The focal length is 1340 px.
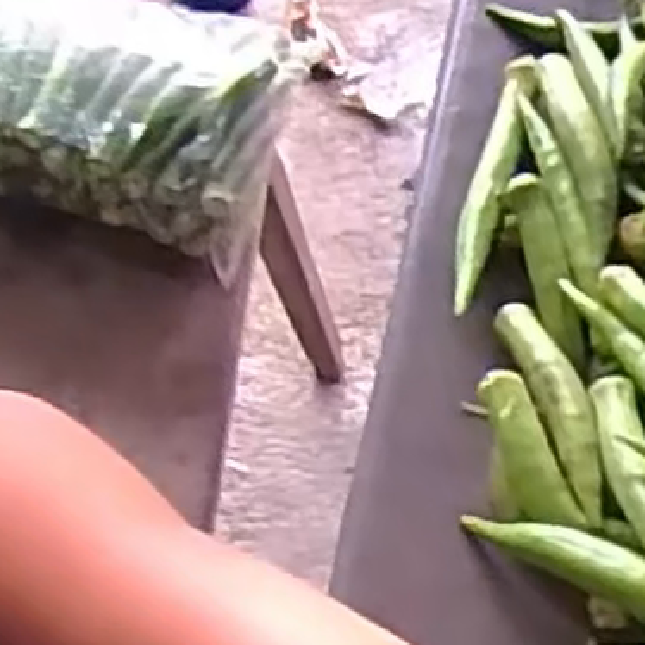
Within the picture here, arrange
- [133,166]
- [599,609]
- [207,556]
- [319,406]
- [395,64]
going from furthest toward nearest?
[395,64], [319,406], [133,166], [599,609], [207,556]

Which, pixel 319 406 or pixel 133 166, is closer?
pixel 133 166

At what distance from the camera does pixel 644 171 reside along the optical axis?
1.918 ft

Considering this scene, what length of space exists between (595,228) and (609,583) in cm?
16.2

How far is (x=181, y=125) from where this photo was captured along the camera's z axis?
0.868m

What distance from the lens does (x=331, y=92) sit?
1605 mm

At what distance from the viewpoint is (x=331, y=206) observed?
5.012 feet

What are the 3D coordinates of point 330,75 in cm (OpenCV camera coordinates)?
(1.0, -29.3, 161.6)

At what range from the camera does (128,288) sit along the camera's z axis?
933 mm

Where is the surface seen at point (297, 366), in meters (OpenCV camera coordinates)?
(-0.026, 0.046, 1.391)

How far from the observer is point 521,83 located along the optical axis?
62.3 cm

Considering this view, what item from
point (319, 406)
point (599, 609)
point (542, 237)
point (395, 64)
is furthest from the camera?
point (395, 64)

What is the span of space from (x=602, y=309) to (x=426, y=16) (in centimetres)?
116.4

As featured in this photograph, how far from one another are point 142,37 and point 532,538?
556 mm

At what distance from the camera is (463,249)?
56.8 centimetres

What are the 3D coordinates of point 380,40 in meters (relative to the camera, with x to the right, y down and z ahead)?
(0.070, -0.338, 1.635)

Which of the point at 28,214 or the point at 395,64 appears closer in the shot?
the point at 28,214

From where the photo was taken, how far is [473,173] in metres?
0.606

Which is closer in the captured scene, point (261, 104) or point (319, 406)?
point (261, 104)

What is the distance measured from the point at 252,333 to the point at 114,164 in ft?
1.733

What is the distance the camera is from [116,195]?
34.17 inches

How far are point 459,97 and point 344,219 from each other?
0.885m

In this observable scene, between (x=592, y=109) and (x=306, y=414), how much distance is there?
84.0cm
